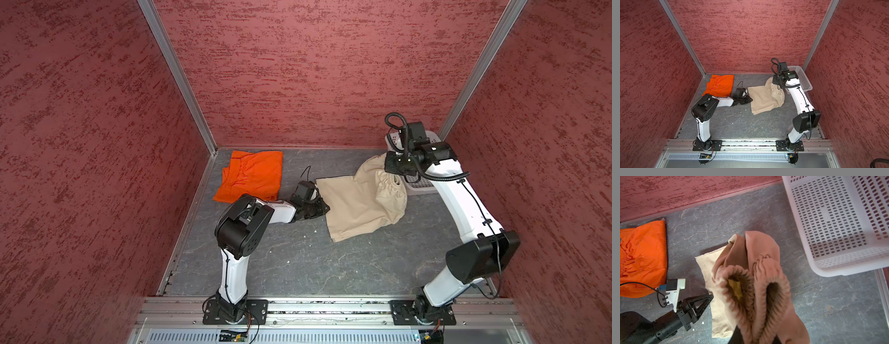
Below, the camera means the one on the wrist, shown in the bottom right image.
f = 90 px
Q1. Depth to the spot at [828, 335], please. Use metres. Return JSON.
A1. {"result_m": 0.294}

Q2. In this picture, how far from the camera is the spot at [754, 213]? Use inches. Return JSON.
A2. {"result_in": 14.9}

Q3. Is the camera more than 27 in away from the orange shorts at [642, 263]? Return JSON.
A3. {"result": false}

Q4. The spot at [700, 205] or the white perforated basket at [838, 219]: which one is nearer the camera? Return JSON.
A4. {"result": "white perforated basket at [838, 219]"}

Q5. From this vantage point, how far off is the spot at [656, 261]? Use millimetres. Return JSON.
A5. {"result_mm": 415}

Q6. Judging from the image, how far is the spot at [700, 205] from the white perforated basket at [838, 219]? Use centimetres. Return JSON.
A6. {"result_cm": 55.0}

